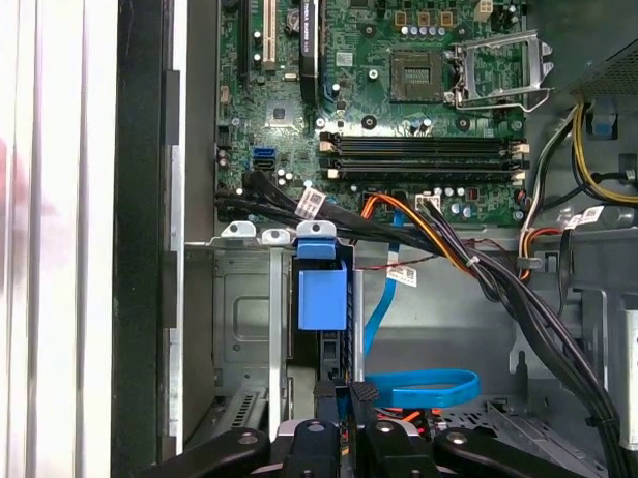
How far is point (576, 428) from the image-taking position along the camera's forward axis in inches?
10.45

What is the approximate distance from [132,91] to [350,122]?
194 millimetres

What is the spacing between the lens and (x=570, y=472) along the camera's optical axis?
9.2 cm

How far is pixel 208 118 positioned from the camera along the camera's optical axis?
30.2 centimetres

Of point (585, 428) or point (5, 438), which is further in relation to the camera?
point (5, 438)

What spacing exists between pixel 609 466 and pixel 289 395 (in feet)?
0.543

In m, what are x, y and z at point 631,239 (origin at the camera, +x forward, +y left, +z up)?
(0.220, -0.169, 0.000)

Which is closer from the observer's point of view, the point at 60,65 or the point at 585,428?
the point at 585,428

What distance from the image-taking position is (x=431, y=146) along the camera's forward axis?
1.052 feet

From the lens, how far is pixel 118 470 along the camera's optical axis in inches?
6.30

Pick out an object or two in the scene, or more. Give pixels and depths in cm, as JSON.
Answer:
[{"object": "disk", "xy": [321, 294], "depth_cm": 18.2}, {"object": "drive cage", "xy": [248, 321], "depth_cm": 33.4}]

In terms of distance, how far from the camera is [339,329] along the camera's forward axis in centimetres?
18.4

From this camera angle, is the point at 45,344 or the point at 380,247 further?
the point at 45,344

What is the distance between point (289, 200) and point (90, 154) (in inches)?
7.75

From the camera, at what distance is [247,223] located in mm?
182

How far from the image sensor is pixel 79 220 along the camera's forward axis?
0.339m

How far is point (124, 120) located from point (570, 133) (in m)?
0.332

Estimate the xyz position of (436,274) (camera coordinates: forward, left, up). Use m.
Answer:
(0.345, -0.099, -0.030)
